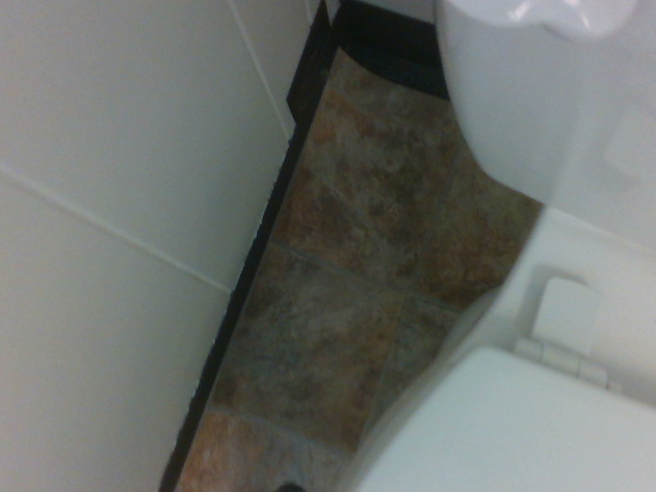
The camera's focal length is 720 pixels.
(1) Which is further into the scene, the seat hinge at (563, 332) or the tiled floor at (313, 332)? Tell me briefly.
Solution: The tiled floor.
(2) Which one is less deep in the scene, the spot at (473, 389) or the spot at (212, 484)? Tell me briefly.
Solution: the spot at (473, 389)
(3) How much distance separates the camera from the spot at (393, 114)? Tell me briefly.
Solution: Looks like 89.6 centimetres.
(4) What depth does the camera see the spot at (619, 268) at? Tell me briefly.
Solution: Maybe 48.6 centimetres.
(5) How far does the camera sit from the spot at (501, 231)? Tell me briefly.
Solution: I'd say 85.5 centimetres.
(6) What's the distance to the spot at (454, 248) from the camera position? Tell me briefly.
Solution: 85.6 centimetres.
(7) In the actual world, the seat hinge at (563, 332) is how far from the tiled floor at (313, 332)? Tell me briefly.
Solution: About 42.2 centimetres, straight-line.
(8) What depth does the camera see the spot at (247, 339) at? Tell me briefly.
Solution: Looks like 85.8 centimetres.
